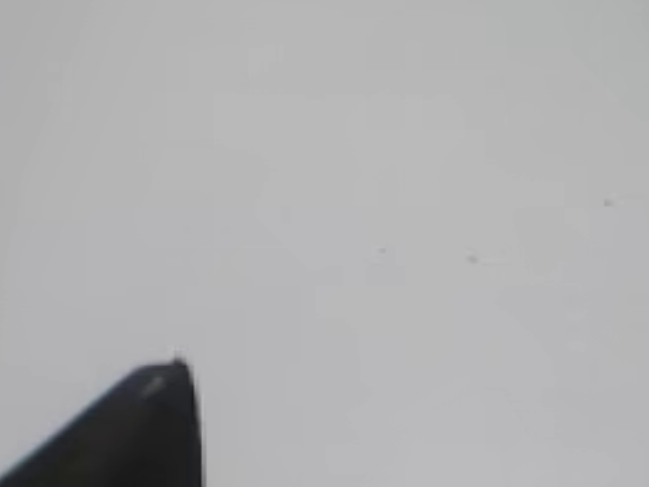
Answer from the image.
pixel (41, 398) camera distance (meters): 0.45
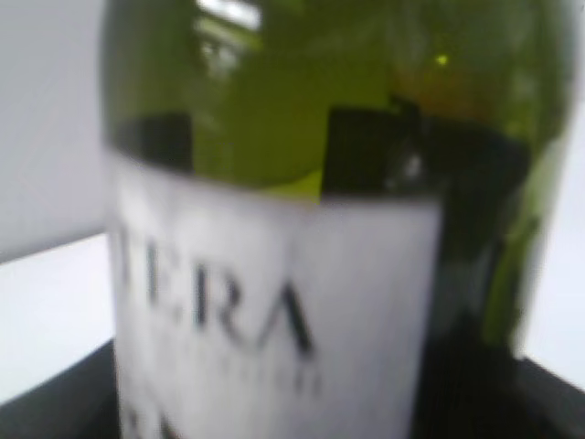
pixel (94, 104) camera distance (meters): 0.28
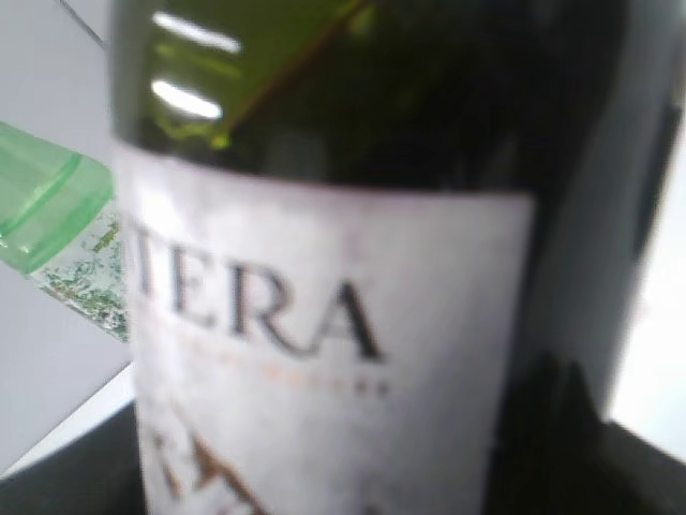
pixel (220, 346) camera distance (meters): 0.06
